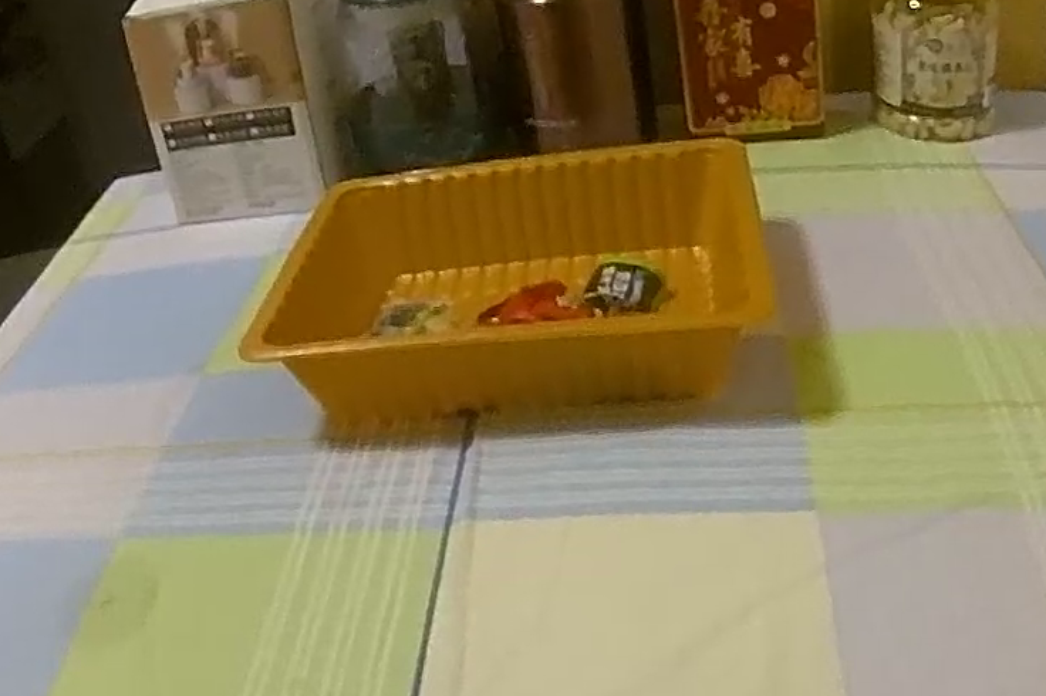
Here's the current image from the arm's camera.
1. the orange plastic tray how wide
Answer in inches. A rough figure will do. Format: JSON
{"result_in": 11}
